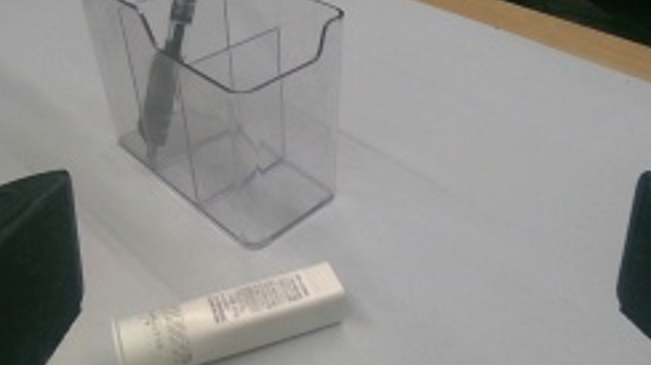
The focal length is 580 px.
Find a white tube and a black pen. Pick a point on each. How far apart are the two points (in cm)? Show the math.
White tube: at (228, 321), depth ≈ 21.5 cm
Black pen: at (166, 62), depth ≈ 24.7 cm
Offset across the image ≈ 10.5 cm
Depth offset = 24.7 − 21.5 = 3.2 cm
Distance = √(offset across the image² + depth offset²) = √(10.5² + 3.2²) = 11.0 cm
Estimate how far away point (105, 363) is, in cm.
22.5
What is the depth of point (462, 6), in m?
0.531
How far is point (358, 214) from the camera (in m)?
0.292
